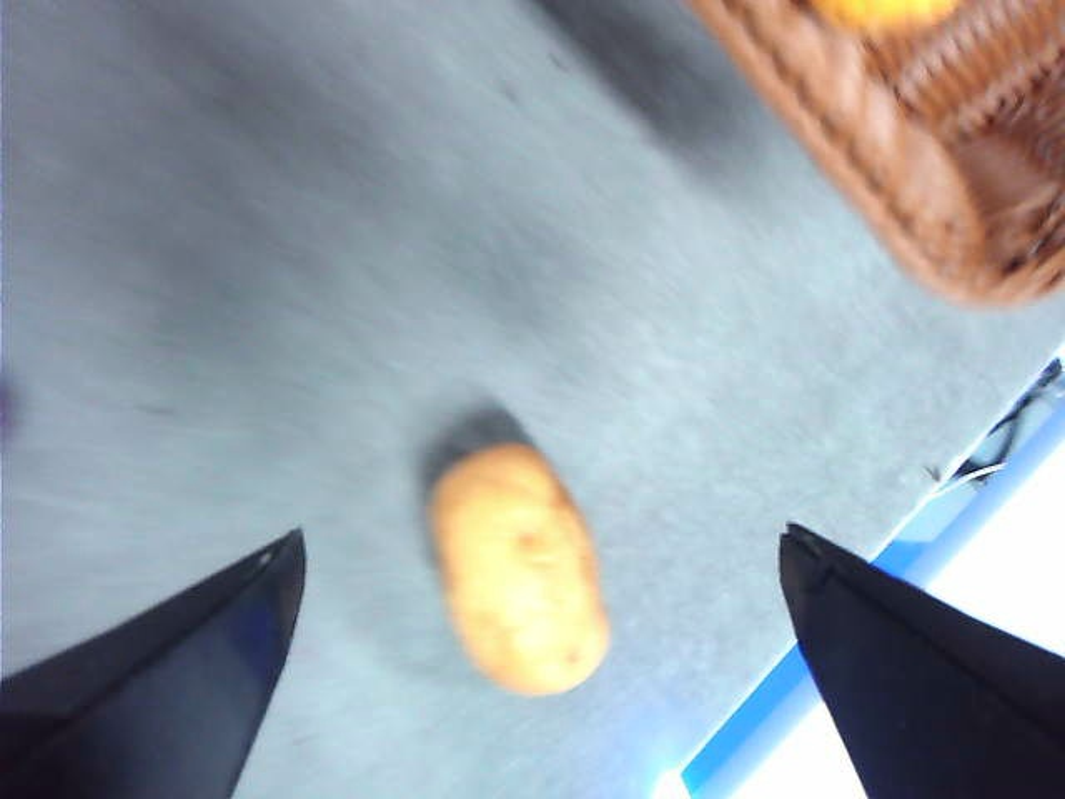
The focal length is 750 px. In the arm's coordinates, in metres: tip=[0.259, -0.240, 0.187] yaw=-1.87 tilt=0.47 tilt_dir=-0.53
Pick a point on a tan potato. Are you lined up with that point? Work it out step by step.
Tan potato: pixel (511, 536)
Where the gripper would land: (500, 514)
Offset right in the image ≈ 0.004 m
Offset up in the image ≈ -0.008 m
Image right, in the arm's axes = (cos(yaw), sin(yaw)) = (cos(-1.87), sin(-1.87)) = (-0.295, -0.956)
Image up, in the arm's axes = (-sin(yaw), cos(yaw)) = (0.956, -0.295)
Move = offset right × image right + offset up × image up = 0.004 × (-0.295, -0.956) + (-0.008) × (0.956, -0.295) = (-0.009, -0.001) m
Target = tip + move = (0.259, -0.240) + (-0.009, -0.001) = (0.250, -0.241) m
Length of the move = √((-0.009)² + (-0.001)²) = 0.009 m
Lined up (within 0.02 m)? 0.009 < 0.02, so yes
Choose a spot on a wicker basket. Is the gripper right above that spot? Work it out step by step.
Wicker basket: pixel (937, 124)
Where the gripper would land: (500, 514)
Offset right in the image ≈ 0.146 m
Offset up in the image ≈ 0.133 m
Image right, in the arm's axes = (cos(yaw), sin(yaw)) = (cos(-1.87), sin(-1.87)) = (-0.295, -0.956)
Image up, in the arm's axes = (-sin(yaw), cos(yaw)) = (0.956, -0.295)
Move = offset right × image right + offset up × image up = 0.146 × (-0.295, -0.956) + 0.133 × (0.956, -0.295) = (0.084, -0.179) m
Target = tip + move = (0.259, -0.240) + (0.084, -0.179) = (0.343, -0.419) m
Length of the move = √(0.084² + (-0.179)²) = 0.198 m
Lined up (within 0.02 m)? 0.198 ≥ 0.02, so no
